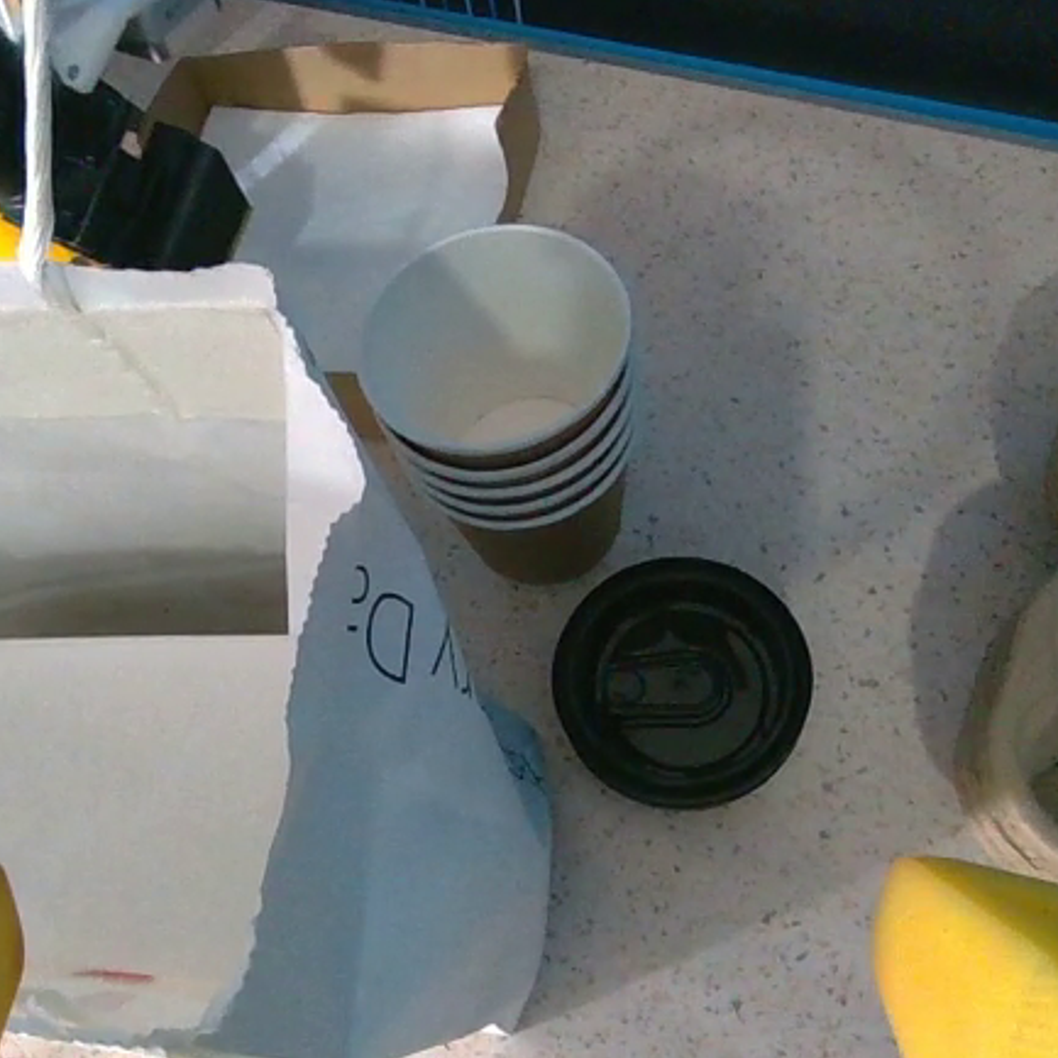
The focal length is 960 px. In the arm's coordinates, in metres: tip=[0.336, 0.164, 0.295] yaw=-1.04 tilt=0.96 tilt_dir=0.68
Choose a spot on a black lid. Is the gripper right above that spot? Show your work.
Black lid: at (682, 660)
Going straight down, the gripper lands at: (614, 1016)
Offset right in the image ≈ 0.038 m
Offset up in the image ≈ 0.119 m
Image right, in the arm's axes = (cos(yaw), sin(yaw)) = (cos(-1.04), sin(-1.04)) = (0.506, -0.862)
Image up, in the arm's axes = (-sin(yaw), cos(yaw)) = (0.862, 0.506)
Move = offset right · image right + offset up · image up = 0.038 · (0.506, -0.862) + 0.119 · (0.862, 0.506) = (0.122, 0.027) m
Target = tip + move = (0.336, 0.164) + (0.122, 0.027) = (0.458, 0.191) m
Length of the move = √(0.122² + 0.027²) = 0.125 m
Lined up (within 0.02 m)? 0.125 ≥ 0.02, so no
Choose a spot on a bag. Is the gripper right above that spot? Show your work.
Bag: at (37, 580)
Going straight down, the gripper lands at: (614, 1016)
Offset right in the image ≈ -0.180 m
Offset up in the image ≈ 0.137 m
Image right, in the arm's axes = (cos(yaw), sin(yaw)) = (cos(-1.04), sin(-1.04)) = (0.506, -0.862)
Image up, in the arm's axes = (-sin(yaw), cos(yaw)) = (0.862, 0.506)
Move = offset right · image right + offset up · image up = -0.180 · (0.506, -0.862) + 0.137 · (0.862, 0.506) = (0.027, 0.224) m
Target = tip + move = (0.336, 0.164) + (0.027, 0.224) = (0.363, 0.388) m
Length of the move = √(0.027² + 0.224²) = 0.226 m
Lined up (within 0.02 m)? 0.226 ≥ 0.02, so no
